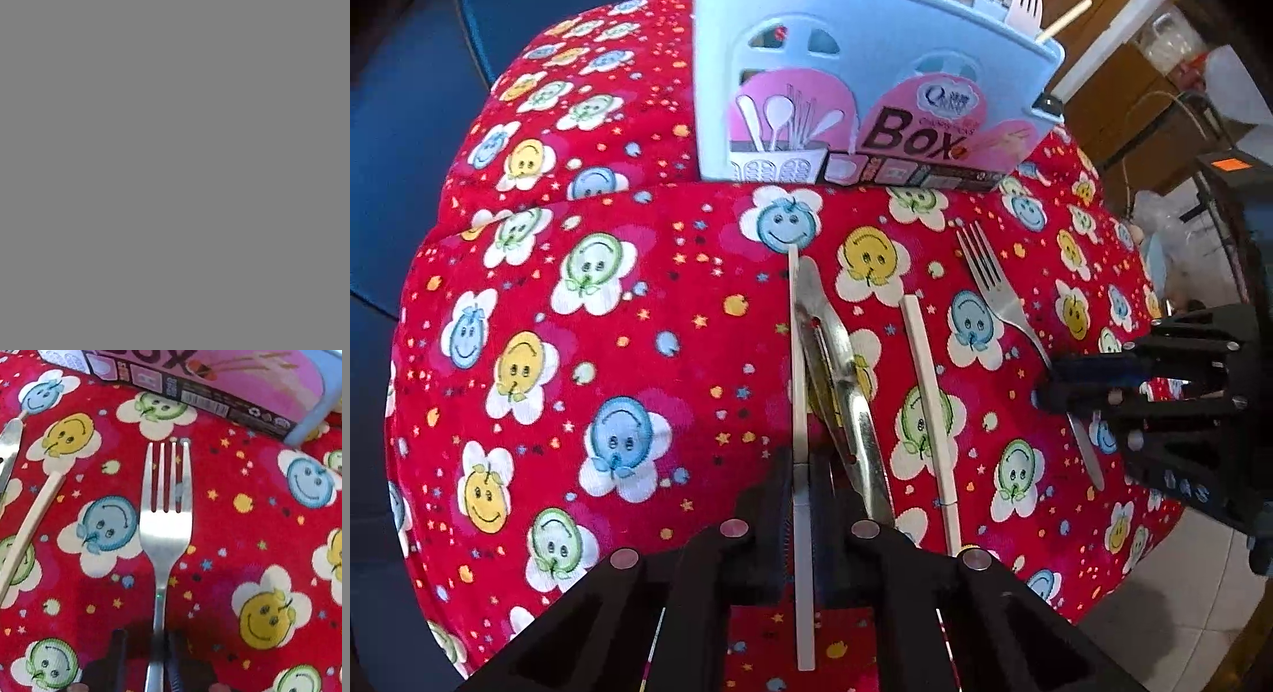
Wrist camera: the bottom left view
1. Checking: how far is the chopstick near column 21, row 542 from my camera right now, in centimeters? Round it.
Depth: 13 cm.
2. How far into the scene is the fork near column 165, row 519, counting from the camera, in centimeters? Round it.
Depth: 13 cm.
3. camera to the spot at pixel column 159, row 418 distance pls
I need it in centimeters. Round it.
Its depth is about 14 cm.
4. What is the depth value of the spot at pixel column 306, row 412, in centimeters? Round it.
Estimated at 12 cm.
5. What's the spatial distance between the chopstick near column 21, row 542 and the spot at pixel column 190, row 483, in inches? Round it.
Straight line: 3 in.
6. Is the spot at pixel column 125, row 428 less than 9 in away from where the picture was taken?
Yes.
